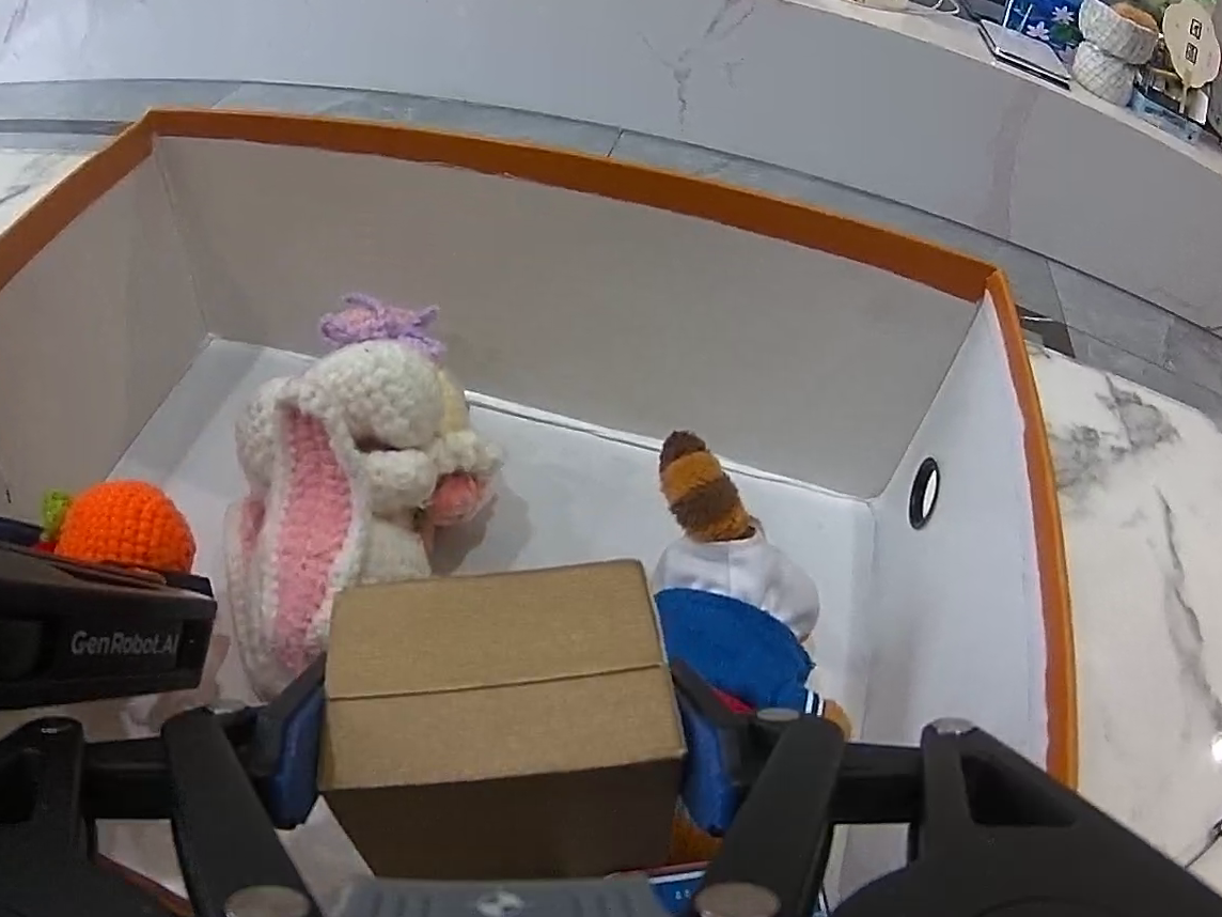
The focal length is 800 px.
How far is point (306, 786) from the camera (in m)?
0.10
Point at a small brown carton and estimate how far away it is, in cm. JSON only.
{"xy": [503, 732], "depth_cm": 11.0}
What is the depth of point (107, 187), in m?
0.24
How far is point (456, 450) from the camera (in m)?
0.23
